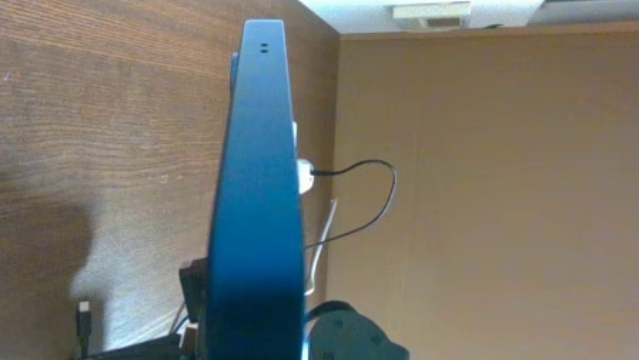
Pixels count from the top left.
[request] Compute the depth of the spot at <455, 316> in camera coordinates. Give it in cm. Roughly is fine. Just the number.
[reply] 102
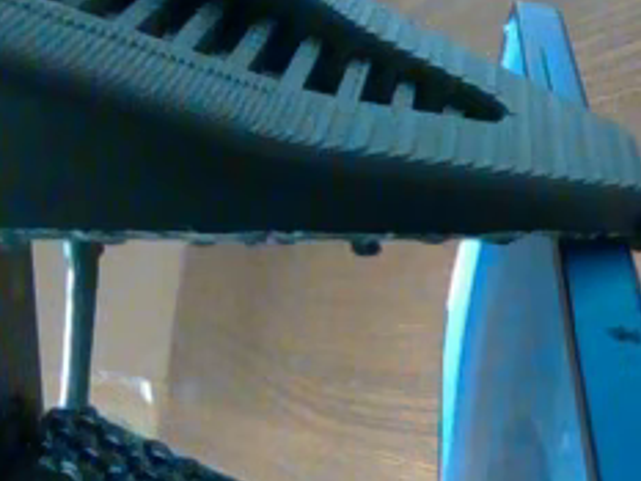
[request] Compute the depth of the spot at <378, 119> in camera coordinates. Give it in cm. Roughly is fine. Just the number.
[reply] 7
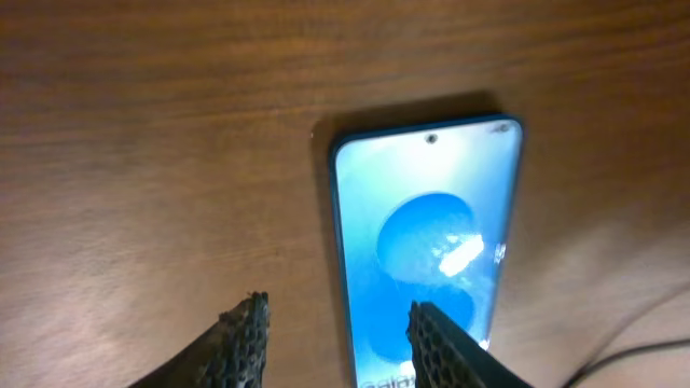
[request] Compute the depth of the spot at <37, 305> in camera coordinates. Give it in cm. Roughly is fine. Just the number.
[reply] 12
